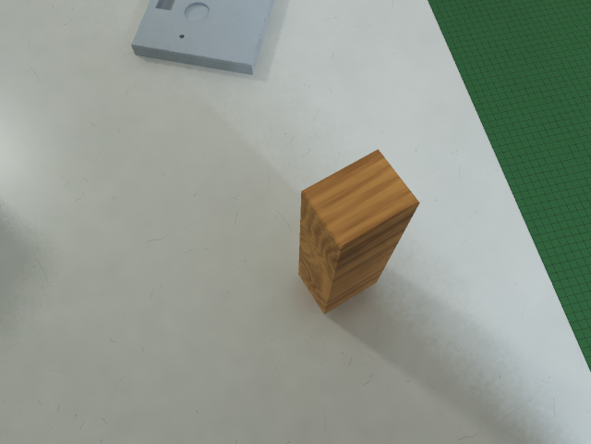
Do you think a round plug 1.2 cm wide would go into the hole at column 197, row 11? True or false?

true

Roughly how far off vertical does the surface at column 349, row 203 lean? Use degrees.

90

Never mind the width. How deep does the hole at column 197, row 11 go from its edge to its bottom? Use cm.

0.3

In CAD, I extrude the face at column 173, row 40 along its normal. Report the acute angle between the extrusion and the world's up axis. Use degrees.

0

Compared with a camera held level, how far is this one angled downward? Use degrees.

67

